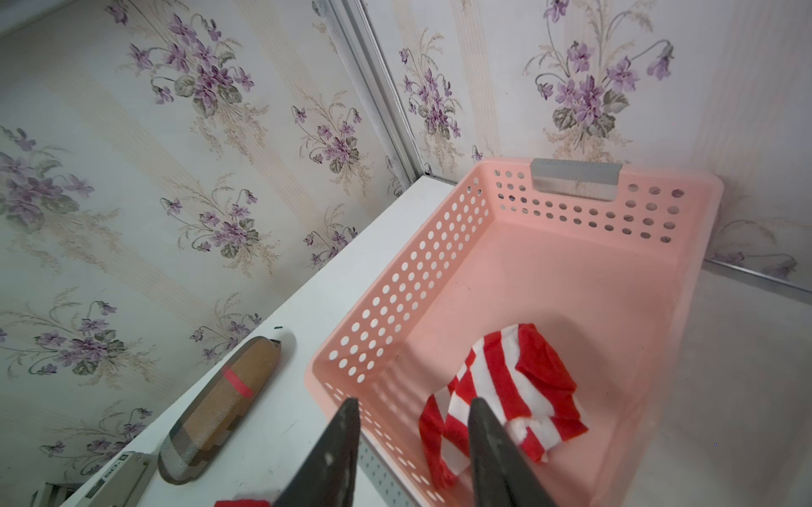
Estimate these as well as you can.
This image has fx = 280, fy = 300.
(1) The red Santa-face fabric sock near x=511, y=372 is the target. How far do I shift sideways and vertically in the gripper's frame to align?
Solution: 7.3 centimeters right, 7.5 centimeters down.
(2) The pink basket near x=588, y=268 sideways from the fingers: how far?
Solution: 17.9 centimeters right.
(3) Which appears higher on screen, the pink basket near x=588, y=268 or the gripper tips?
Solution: The pink basket near x=588, y=268.
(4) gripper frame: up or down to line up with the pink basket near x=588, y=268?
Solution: Down.
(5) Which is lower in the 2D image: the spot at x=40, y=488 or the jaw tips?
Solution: The spot at x=40, y=488.
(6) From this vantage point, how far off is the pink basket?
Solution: 28.7 centimeters.
